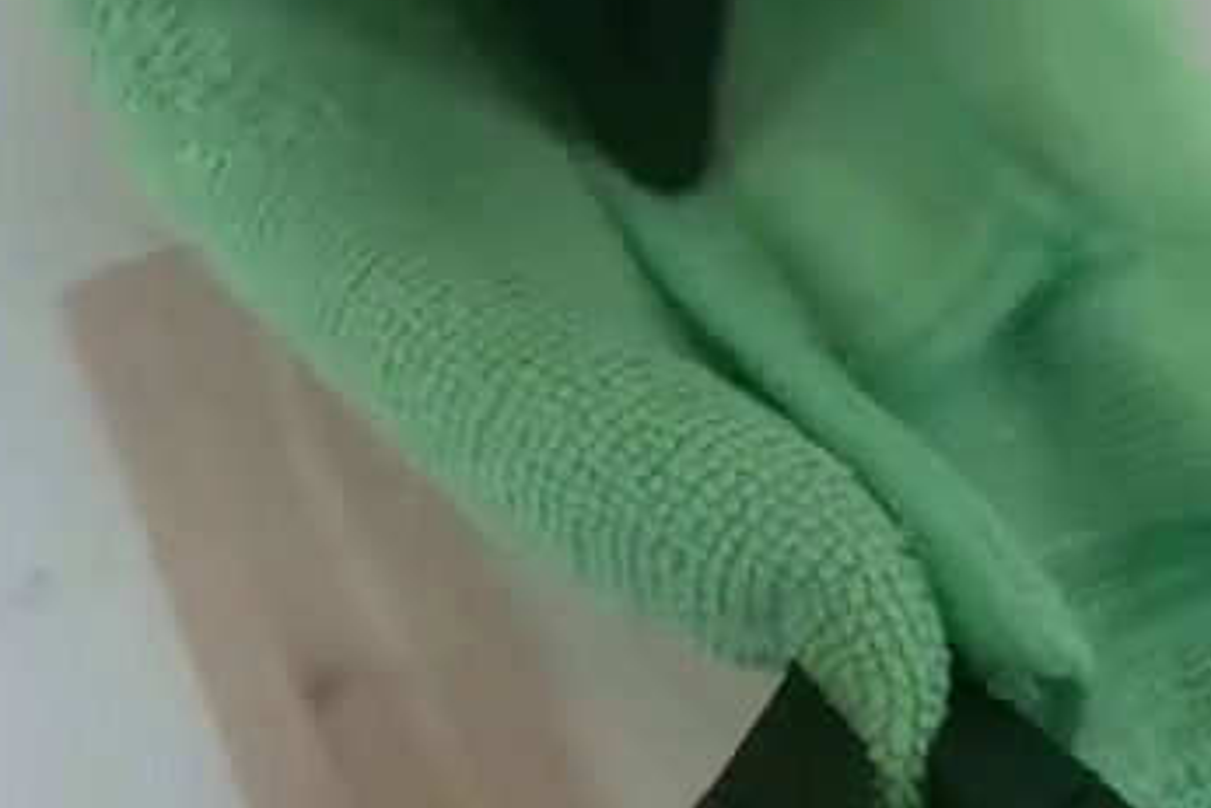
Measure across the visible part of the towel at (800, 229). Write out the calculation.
True span ~ 9.9 cm
Edges: (420, 461), (1165, 8)
Apparent span = sqrt((1165 - 420)**2 + (461 - 8)**2) = 872 px
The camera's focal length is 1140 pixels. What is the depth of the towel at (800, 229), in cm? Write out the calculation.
Distance from the camera = focal length * true span / apparent span = 1140 * 9.9 / 872 = 12.9 cm
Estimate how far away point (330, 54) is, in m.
0.126
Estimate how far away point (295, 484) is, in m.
0.144
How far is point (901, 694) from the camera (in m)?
0.090
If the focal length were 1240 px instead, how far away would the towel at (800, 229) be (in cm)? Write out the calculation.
Distance from the camera = focal length * true span / apparent span = 1240 * 9.9 / 872 = 14.1 cm
